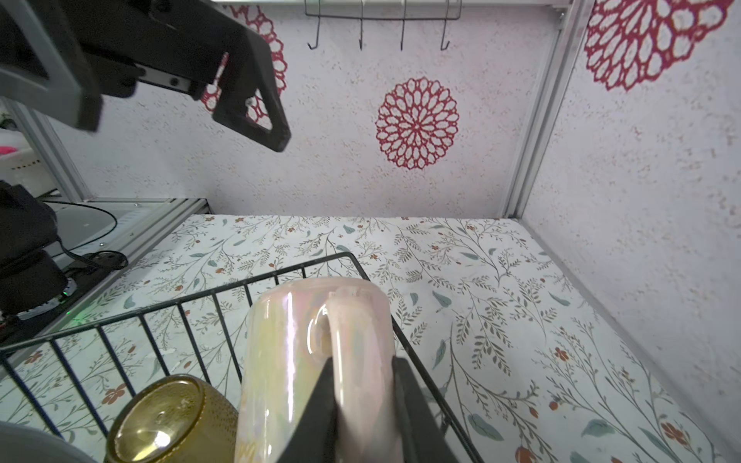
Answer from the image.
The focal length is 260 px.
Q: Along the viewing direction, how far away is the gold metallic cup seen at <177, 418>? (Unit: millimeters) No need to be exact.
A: 157mm or so.
